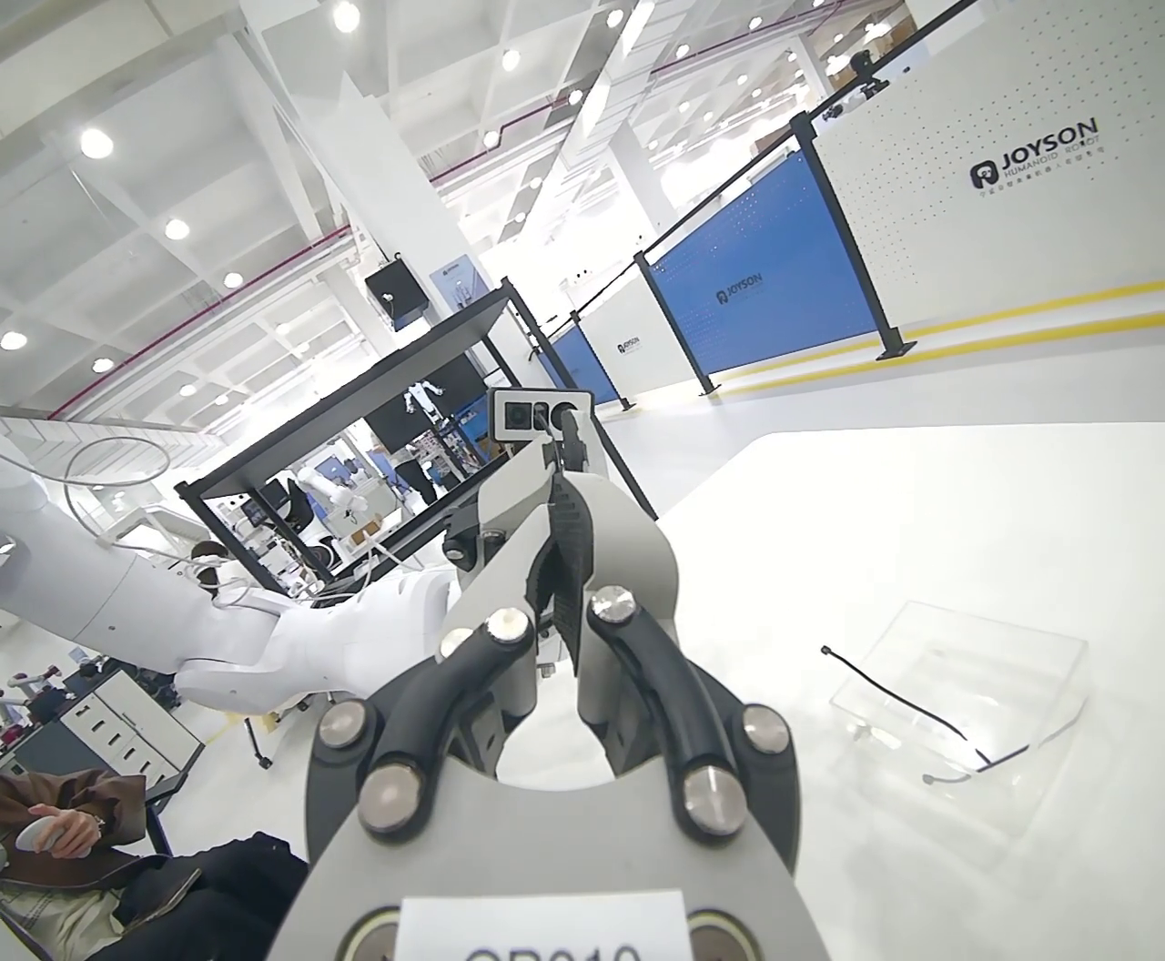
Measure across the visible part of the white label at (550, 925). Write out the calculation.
Real span ≈ 3.1 cm
Opposite edges: (400, 925), (686, 925)
Apparent span = 686 - 400 = 286 px
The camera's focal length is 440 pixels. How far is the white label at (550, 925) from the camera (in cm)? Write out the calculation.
Distance from the camera = focal length * real span / apparent span = 440 * 3.1 / 286 = 4.8 cm
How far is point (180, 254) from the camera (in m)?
3.40
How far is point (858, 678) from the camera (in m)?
0.30
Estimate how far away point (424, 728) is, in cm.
6.5
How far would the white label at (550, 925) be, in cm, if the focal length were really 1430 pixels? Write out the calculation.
Distance from the camera = focal length * real span / apparent span = 1430 * 3.1 / 286 = 15.5 cm
